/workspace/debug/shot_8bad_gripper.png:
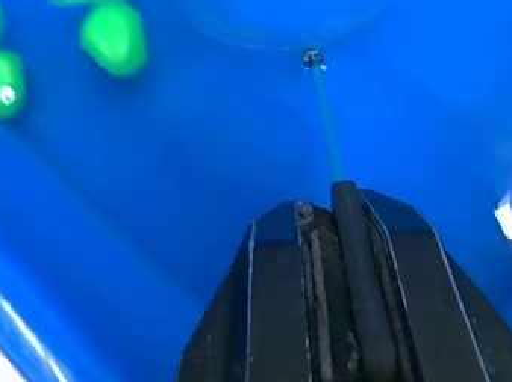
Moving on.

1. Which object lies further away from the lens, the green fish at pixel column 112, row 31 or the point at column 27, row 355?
green fish at pixel column 112, row 31
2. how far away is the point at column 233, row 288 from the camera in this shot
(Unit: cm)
7.0
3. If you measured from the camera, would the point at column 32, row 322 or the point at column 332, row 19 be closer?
point at column 32, row 322
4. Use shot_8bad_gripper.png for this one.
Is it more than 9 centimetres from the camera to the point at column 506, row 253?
Yes.
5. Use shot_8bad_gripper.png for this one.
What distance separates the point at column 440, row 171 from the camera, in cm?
14.1
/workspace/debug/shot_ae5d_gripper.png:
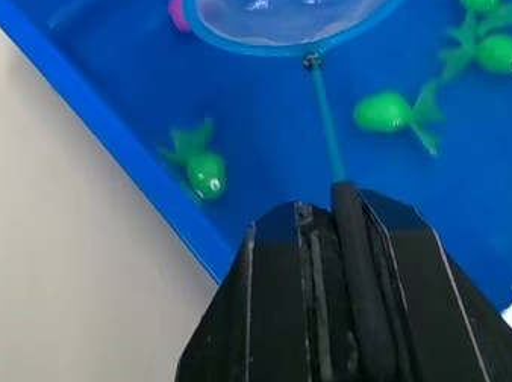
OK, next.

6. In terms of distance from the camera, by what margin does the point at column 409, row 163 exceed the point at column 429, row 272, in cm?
16.8
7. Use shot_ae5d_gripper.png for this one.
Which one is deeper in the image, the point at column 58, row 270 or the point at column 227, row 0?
point at column 58, row 270
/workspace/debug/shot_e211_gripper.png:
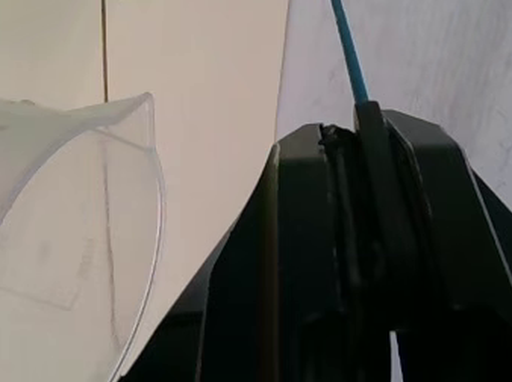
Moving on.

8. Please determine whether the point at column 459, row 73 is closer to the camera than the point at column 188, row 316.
No.
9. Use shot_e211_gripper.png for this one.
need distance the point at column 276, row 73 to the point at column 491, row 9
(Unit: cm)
23.3
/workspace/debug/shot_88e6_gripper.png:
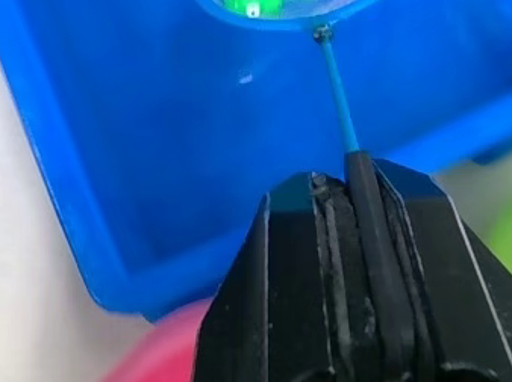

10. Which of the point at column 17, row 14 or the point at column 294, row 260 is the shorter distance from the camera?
point at column 294, row 260
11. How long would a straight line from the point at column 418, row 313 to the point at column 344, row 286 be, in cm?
0.9
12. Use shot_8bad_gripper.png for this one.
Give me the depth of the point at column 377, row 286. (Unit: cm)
6.7
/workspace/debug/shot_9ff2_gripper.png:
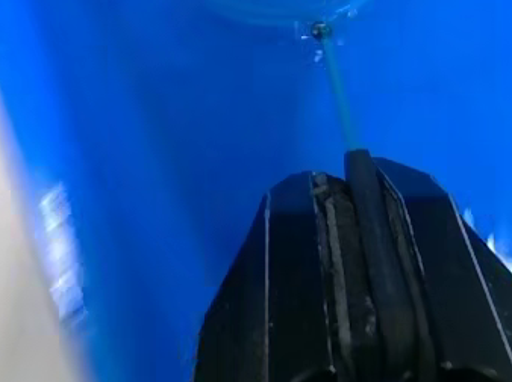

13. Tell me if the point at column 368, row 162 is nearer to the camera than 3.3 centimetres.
No.
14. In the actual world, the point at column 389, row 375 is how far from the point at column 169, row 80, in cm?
11.5
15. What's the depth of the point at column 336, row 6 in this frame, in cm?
15.9
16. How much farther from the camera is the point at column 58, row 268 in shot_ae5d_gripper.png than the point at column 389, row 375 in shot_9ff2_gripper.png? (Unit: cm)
21.6
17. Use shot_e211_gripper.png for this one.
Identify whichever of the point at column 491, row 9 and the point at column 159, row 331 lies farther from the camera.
point at column 491, row 9
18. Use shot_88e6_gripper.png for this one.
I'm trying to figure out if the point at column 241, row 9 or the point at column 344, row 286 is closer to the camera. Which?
point at column 344, row 286
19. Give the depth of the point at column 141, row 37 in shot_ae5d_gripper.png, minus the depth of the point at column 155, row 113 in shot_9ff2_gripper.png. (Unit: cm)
15.1
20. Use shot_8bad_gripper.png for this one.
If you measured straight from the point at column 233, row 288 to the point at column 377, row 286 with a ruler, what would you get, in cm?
1.7
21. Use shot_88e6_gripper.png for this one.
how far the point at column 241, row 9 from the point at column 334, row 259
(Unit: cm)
13.6
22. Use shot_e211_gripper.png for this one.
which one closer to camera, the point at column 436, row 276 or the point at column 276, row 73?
point at column 436, row 276
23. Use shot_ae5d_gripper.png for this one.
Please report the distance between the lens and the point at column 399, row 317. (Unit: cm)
6.3
